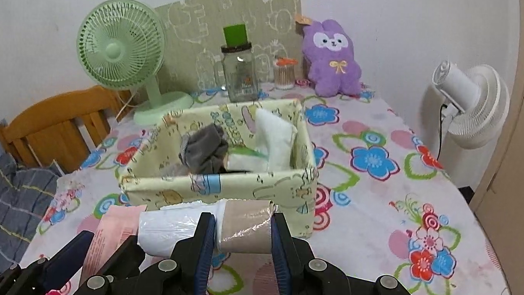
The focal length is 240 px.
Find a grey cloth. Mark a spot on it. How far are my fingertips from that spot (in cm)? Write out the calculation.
Where the fingertips would meet: pixel (243, 225), depth: about 12.9 cm
Grey cloth: pixel (203, 149), depth: about 25.4 cm
Ahead = object depth - fingertip depth = 25.4 - 12.9 = 12.5 cm
Right of the fingertips: about -4.2 cm
Down from the fingertips: about -4.8 cm
Distance = sqrt(ahead^2 + right^2 + down^2) = sqrt(12.5^2 + (-4.2)^2 + (-4.8)^2) = 14.0 cm
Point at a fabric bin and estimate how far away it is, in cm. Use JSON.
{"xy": [291, 189], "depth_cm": 19.9}
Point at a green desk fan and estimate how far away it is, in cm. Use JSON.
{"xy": [120, 39], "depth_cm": 39.1}
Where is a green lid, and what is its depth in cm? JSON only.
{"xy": [235, 34], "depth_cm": 47.6}
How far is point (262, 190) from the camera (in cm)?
20.2
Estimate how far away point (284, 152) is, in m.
0.270
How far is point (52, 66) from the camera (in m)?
0.621
